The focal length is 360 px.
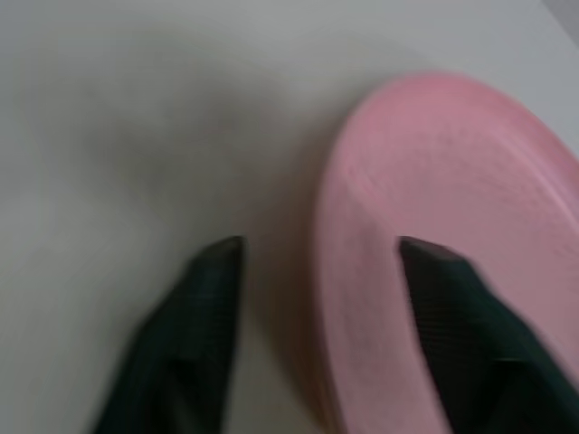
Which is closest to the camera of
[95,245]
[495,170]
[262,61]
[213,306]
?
[213,306]

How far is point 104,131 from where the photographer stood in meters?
0.102

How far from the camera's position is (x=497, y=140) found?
0.621 ft

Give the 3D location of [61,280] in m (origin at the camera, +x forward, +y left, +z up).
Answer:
(0.087, 0.056, -0.015)

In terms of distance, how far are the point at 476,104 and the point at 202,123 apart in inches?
5.70

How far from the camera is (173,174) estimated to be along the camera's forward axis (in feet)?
0.359

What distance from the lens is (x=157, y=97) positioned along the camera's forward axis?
113 millimetres

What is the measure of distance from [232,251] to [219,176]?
0.035 meters

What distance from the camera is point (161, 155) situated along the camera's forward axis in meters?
0.109

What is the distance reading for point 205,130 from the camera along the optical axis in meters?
0.118

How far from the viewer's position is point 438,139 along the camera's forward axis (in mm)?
169

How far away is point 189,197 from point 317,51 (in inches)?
3.50

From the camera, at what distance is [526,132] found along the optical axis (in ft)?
0.643

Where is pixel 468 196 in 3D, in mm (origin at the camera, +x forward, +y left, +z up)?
(172, -86, 11)

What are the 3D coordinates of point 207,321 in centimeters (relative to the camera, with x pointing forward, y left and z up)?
(6.6, 1.5, -1.9)

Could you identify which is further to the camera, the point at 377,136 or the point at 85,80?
the point at 377,136

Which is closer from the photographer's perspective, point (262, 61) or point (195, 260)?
point (195, 260)

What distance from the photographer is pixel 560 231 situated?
0.198m

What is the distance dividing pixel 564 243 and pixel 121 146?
22.6 centimetres

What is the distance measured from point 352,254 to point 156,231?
6.2cm

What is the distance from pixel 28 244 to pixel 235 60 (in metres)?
0.091

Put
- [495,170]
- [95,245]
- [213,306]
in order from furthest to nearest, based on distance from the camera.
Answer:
[495,170] → [95,245] → [213,306]

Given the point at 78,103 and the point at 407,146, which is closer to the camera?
the point at 78,103
